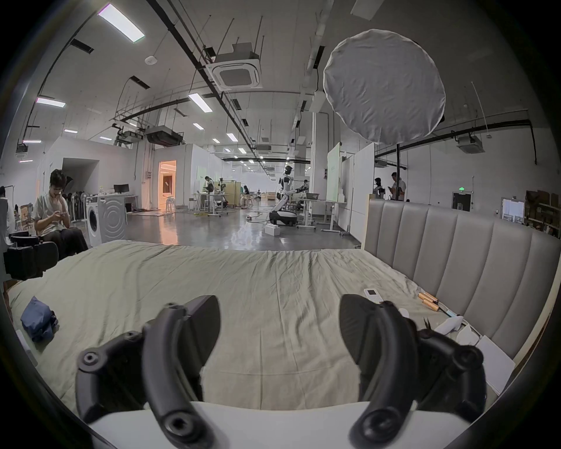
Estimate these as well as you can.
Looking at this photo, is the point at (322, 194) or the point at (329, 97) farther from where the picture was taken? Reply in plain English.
For the point at (322, 194) versus the point at (329, 97), the deeper object is the point at (322, 194).

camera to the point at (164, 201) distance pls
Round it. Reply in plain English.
From the look of it, the point at (164, 201) is 6.2 m from the camera.

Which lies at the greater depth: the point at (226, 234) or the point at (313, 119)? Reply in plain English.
Comparing how far the point at (226, 234) and the point at (313, 119) are from the camera, the farther is the point at (313, 119).

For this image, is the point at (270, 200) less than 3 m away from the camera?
No

